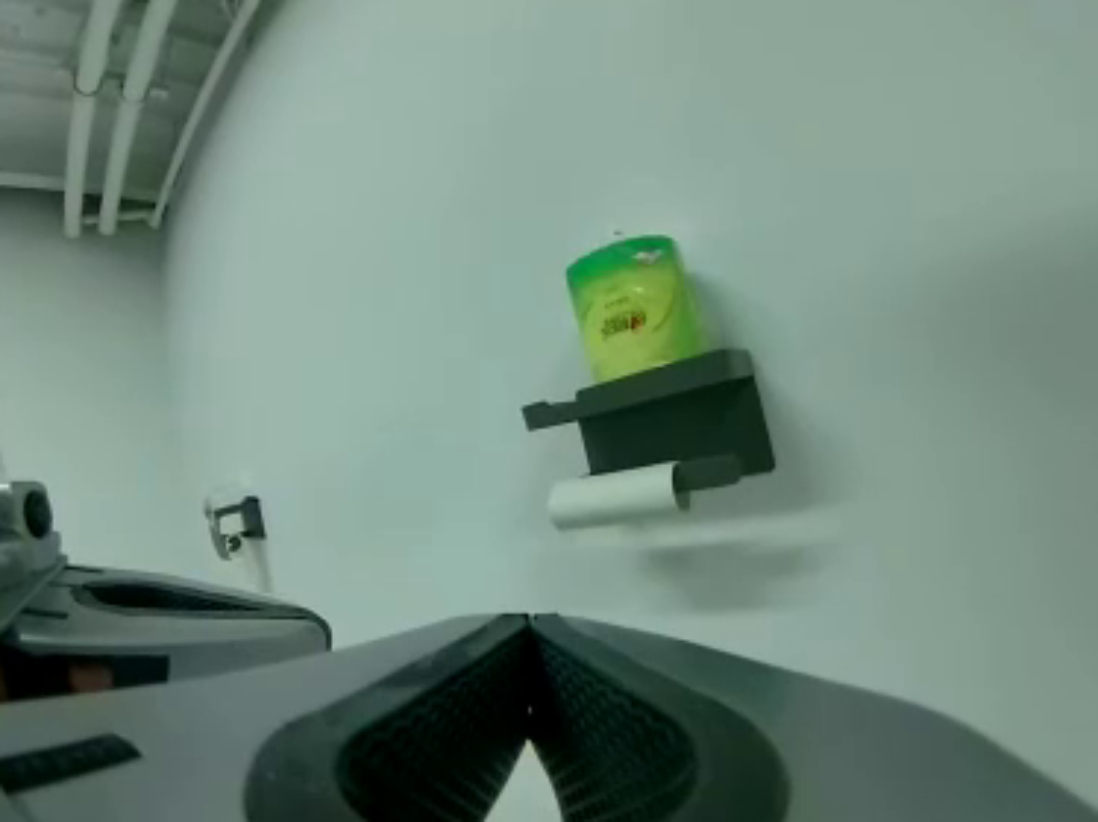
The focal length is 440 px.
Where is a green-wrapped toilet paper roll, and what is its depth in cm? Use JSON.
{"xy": [632, 292], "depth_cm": 29.7}
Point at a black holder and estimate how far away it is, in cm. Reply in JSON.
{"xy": [691, 412], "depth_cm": 36.0}
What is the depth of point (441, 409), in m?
0.551
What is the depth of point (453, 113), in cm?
52.2
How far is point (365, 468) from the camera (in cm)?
66.6
